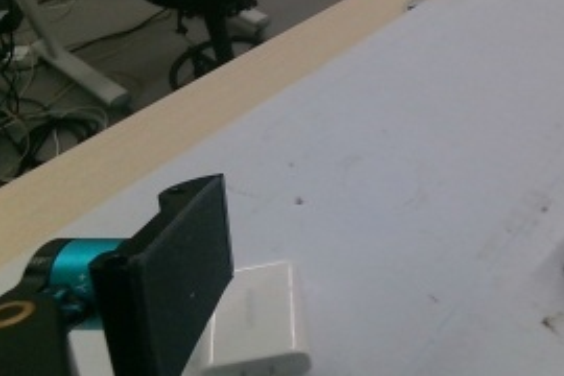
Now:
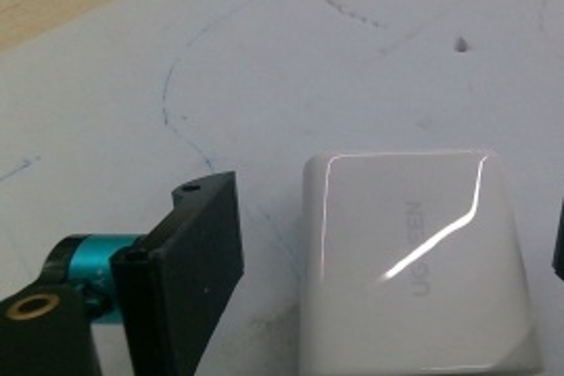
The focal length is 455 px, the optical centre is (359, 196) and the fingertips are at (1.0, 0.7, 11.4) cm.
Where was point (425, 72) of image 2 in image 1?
[278, 219]
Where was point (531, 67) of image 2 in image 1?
[338, 208]
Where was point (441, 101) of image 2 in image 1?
[287, 234]
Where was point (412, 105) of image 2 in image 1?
[270, 239]
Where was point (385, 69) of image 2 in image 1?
[255, 222]
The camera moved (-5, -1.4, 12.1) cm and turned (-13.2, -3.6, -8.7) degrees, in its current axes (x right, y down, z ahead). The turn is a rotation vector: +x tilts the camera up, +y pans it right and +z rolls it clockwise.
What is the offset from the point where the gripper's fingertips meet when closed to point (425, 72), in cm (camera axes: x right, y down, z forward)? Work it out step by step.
In image 1: (278, 219)
Lens distortion: small
Corrected for the turn = (278, 219) rotated by (13.2, 3.6, 8.7) degrees = (312, 103)
Shift in x = 312 − 425 = -113 px
Pixels from centre = 312 − 359 = -47 px
Depth = (focal length × move right − pixels from centre × move ahead) / shift = (455 × (-5) − (-47) × 12.1) / (-113) = (-2275 − (-568.7)) / (-113) = -1706.3 / (-113) = 15.1 cm
Right of the camera = (x − centre x) × depth / focal length = (425 − 359) × 15.1 / 455 = 2.2 cm
Down from the camera = (y − centre y) × depth / focal length = (72 − 196) × 15.1 / 455 = -4.1 cm
Offset = (right, down, depth) − fingertips = (2.2, -4.1, 15.1) − (1.0, 0.7, 11.4) = (1.2, -4.8, 3.7) cm
Between the fingers? no
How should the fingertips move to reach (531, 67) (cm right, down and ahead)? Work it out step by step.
In image 1: (338, 208)
Lens distortion: small
Corrected for the turn = (338, 208) rotated by (13.2, 3.6, 8.7) degrees = (373, 101)
Shift in x = 373 − 531 = -158 px
Pixels from centre = 373 − 359 = 14 px
Depth = (focal length × move right − pixels from centre × move ahead) / shift = (455 × (-5) − 14 × 12.1) / (-158) = (-2275 − 169.4) / (-158) = -2444.4 / (-158) = 15.5 cm
Right of the camera = (x − centre x) × depth / focal length = (531 − 359) × 15.5 / 455 = 5.9 cm
Down from the camera = (y − centre y) × depth / focal length = (67 − 196) × 15.5 / 455 = -4.4 cm
Offset = (right, down, depth) − fingertips = (5.9, -4.4, 15.5) − (1.0, 0.7, 11.4) = (4.9, -5.1, 4.1) cm
Between the fingers? no
